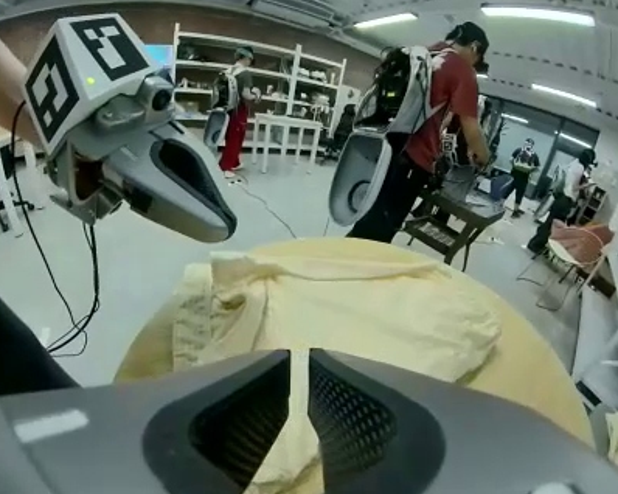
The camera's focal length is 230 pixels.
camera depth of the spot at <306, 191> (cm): 274.6
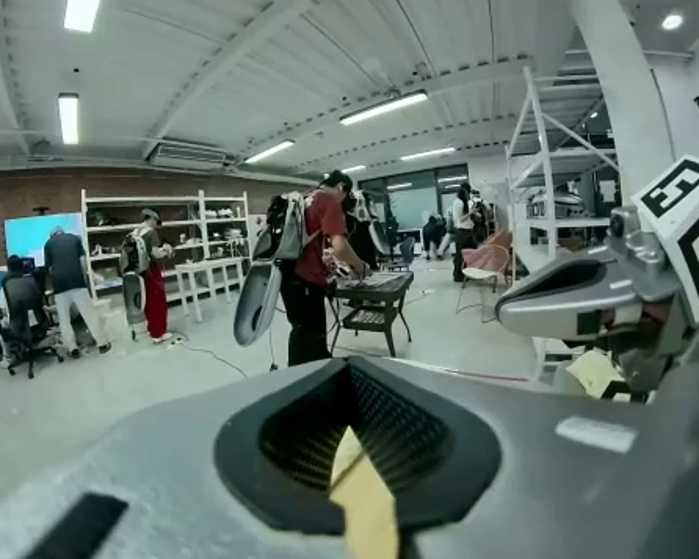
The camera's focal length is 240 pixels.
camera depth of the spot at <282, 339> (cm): 244.7
